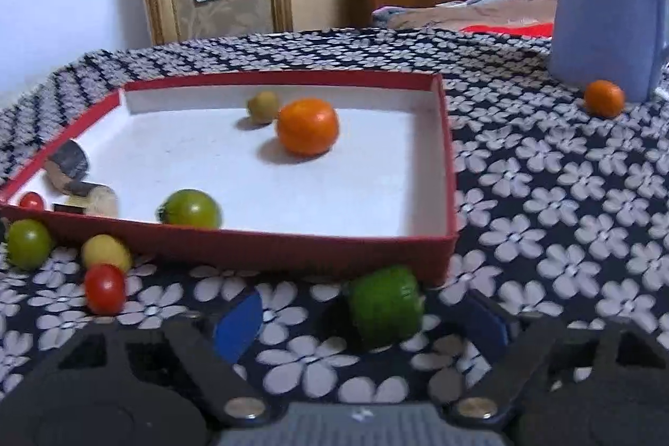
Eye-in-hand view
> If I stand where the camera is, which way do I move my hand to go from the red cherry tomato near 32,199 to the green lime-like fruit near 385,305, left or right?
right
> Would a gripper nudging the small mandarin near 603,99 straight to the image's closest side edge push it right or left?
right
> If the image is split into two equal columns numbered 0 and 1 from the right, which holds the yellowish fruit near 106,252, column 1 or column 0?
column 1
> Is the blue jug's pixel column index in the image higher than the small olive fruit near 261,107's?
yes
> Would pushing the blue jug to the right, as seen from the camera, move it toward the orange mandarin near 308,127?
no
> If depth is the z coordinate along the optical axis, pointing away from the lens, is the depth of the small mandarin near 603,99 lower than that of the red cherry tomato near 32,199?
no
